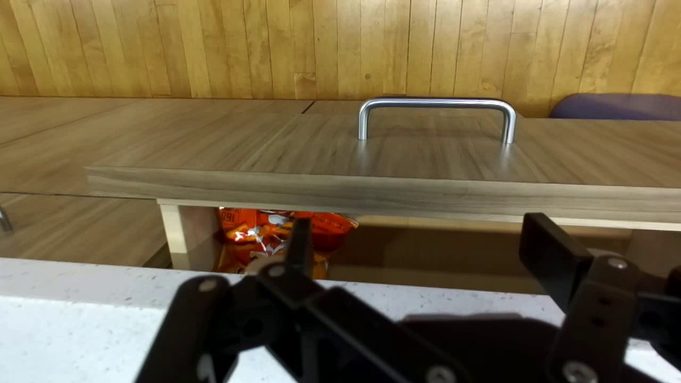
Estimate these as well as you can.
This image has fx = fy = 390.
[request] At what distance from the camera does the silver bar handle near (436, 103) appear, in meters?
[reply] Around 0.283 m
[request] At what distance from the camera does pixel (629, 230) appear, in meters?
[reply] Around 0.313 m
[request] At what distance from the camera does pixel (536, 17) appear, in meters?
[reply] Around 0.891 m
[request] At what distance from the camera does pixel (22, 39) appear, in meters?
[reply] Around 1.080 m
[request] At what distance from the camera does pixel (393, 104) appear, in meters?
[reply] Around 0.282 m
[request] At what distance from the camera does pixel (52, 46) appear, in meters?
[reply] Around 1.077 m
